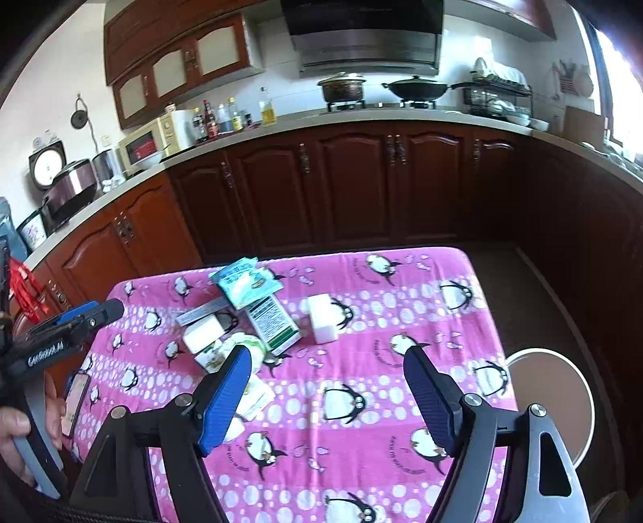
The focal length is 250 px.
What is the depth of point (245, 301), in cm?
34.1
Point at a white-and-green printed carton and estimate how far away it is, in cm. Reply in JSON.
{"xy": [273, 322], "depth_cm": 35.1}
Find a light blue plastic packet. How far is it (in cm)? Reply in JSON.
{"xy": [245, 281], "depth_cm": 35.9}
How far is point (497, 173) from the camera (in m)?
0.970
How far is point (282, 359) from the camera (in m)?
0.338
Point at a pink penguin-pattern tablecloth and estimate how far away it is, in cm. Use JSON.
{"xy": [402, 305], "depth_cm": 36.2}
